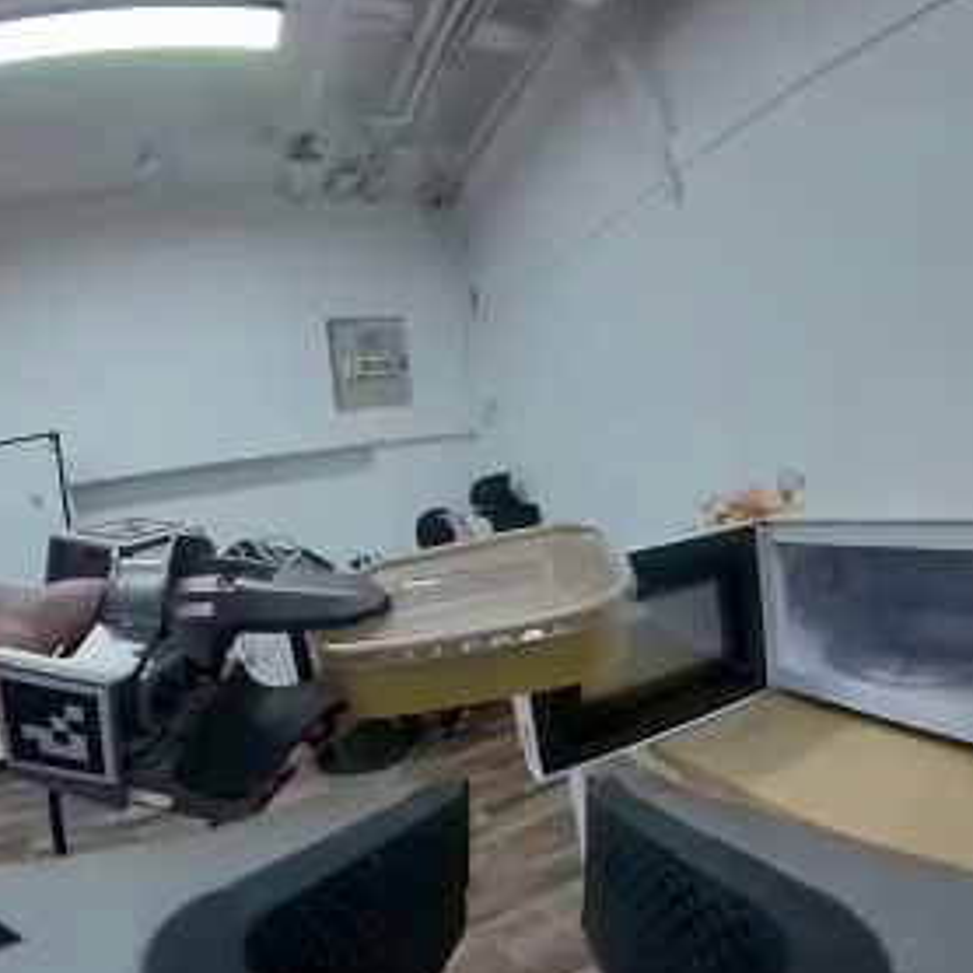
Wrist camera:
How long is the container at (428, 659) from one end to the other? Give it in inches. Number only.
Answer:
5.4
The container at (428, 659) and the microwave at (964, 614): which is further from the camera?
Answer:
microwave
